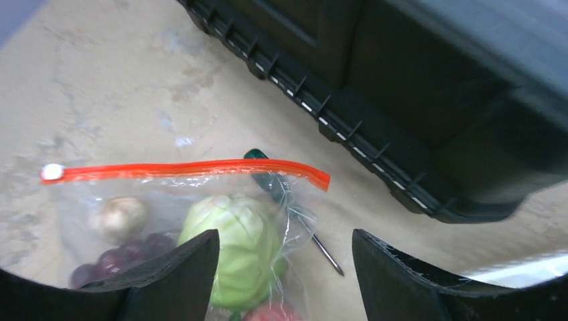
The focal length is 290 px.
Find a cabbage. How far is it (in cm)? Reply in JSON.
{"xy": [233, 214], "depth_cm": 22.6}
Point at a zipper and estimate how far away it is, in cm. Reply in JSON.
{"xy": [55, 174], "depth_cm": 25.3}
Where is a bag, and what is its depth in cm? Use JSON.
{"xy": [134, 208], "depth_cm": 26.6}
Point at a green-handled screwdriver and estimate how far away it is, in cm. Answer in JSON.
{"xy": [270, 180], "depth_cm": 29.2}
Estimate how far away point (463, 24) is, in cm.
12.6
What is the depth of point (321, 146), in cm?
33.4
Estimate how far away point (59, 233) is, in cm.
33.0
